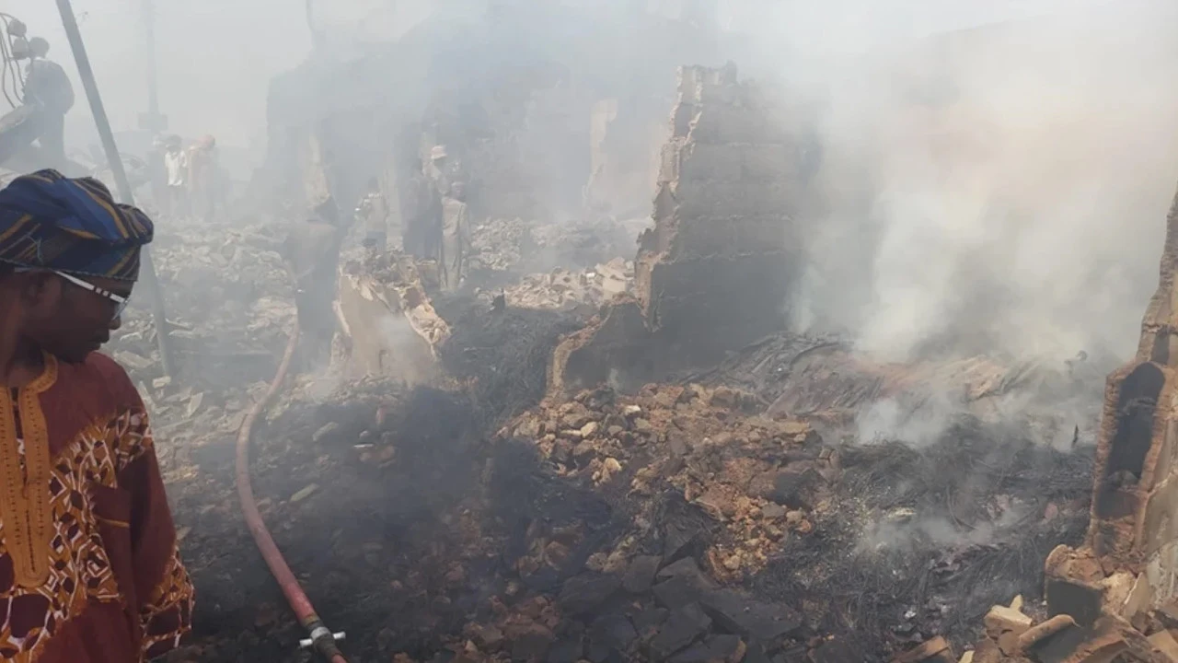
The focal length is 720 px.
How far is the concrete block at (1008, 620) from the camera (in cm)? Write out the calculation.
Opposite edges: (984, 616), (1028, 629)
True size ≈ 28.6 cm
Size in pixels = √((1028 − 984)² + (629 − 616)²) = 46 px
Distance from the camera = focal length × true size ÷ size in pixels = 720 × 28.6 ÷ 46 = 447.7 cm
